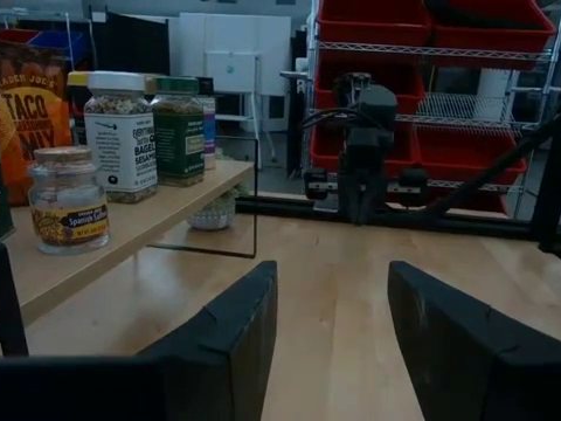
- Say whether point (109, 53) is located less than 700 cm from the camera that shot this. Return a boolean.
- true
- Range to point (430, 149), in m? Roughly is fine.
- It's 2.03 m away.
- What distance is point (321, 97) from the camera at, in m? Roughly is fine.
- That's 1.97 m.
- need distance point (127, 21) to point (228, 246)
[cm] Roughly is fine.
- ~486 cm
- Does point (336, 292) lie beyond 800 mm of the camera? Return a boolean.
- false
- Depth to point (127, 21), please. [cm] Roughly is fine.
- 455 cm or so.
